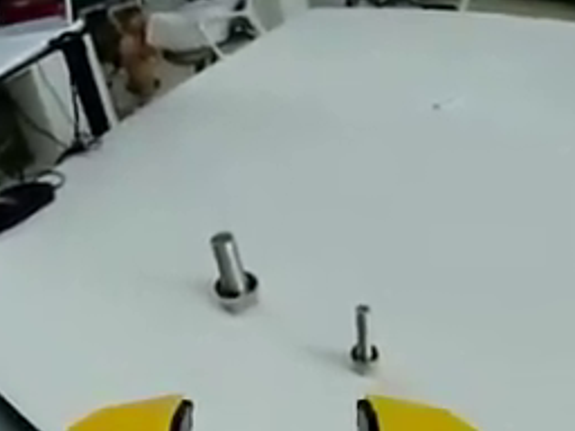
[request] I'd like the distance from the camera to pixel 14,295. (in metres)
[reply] About 0.433 m
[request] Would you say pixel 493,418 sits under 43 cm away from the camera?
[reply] Yep
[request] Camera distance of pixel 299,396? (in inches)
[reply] About 12.2 in
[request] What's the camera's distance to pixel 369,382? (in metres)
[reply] About 0.310 m
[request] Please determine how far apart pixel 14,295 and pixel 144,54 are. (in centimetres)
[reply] About 245.2 cm
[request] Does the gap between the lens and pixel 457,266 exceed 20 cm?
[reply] Yep
